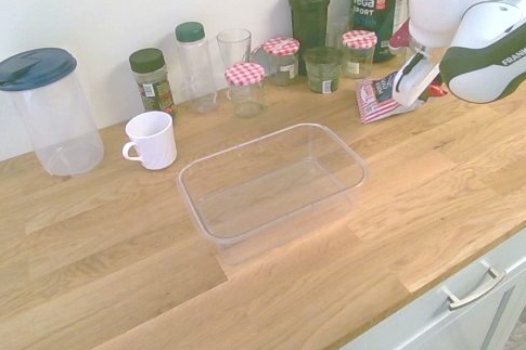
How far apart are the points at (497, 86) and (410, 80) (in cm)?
18.1
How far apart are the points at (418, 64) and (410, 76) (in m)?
0.025
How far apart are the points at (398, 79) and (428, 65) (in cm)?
6.0
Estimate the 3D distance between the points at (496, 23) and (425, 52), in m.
0.142
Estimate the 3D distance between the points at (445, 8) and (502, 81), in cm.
12.7
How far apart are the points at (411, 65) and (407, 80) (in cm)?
2.6
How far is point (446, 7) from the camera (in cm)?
56.9
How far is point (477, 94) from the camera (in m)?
0.549
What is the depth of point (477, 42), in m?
0.530
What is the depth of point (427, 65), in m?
0.701
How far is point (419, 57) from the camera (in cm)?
69.0
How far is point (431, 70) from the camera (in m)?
0.730
